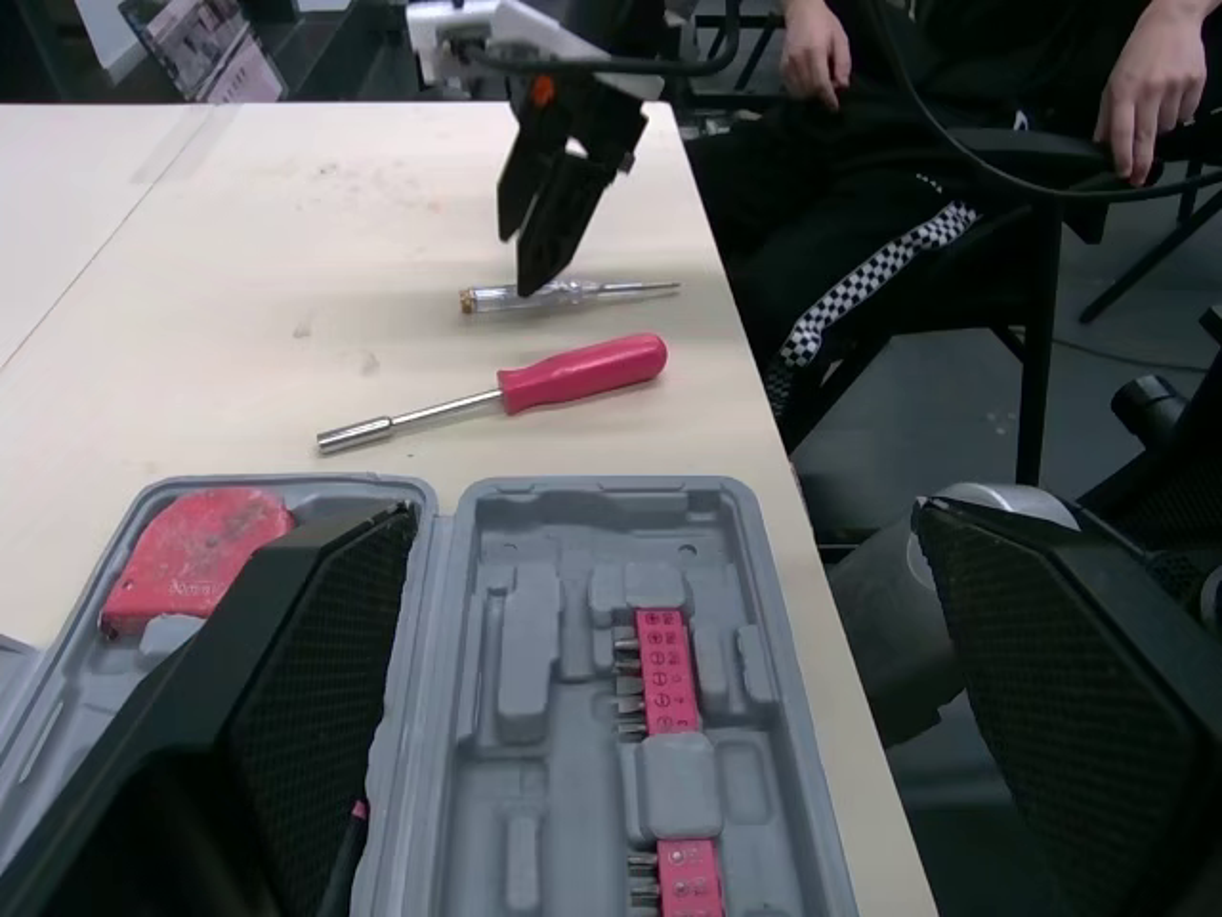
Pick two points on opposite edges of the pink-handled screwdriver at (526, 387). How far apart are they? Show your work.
Physical size ≈ 16.9 cm
Opposite edges: (317, 443), (666, 350)
Size in the image = √((666 − 317)² + (443 − 350)²) = 361 px
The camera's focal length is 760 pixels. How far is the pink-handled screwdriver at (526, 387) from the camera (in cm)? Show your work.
Distance = focal length × physical size / size in the image = 760 × 16.9 / 361 = 35.6 cm
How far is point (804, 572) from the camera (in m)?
0.30
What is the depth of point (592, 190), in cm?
38.3
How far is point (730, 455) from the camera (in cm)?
34.8
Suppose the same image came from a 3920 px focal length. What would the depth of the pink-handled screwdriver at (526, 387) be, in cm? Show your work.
Distance = focal length × physical size / size in the image = 3920 × 16.9 / 361 = 183.5 cm
